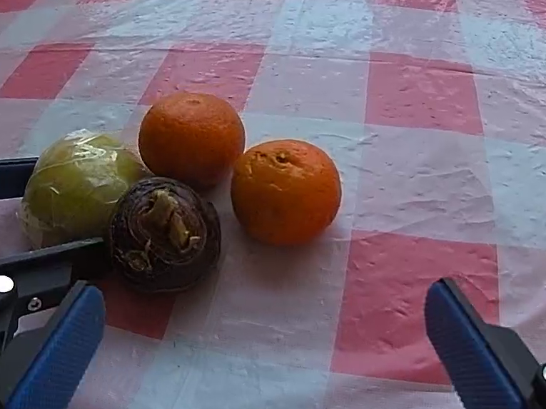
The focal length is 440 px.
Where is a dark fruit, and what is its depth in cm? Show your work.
Pixel: (162, 228)
Endpoints: (164, 178), (164, 292)
Size in the image = 292 - 178 = 114 px
Physical size ≈ 3.7 cm
Distance from the camera = focal length * physical size / size in the image = 440 * 3.7 / 114 = 14.3 cm
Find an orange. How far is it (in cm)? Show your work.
Pixel: (285, 183)
Endpoints: (231, 192), (340, 192)
Size in the image = 340 - 231 = 109 px
Physical size ≈ 3.6 cm
Distance from the camera = focal length * physical size / size in the image = 440 * 3.6 / 109 = 14.5 cm
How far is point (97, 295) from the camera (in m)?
0.108
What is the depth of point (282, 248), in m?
0.159
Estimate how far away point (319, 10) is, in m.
0.262
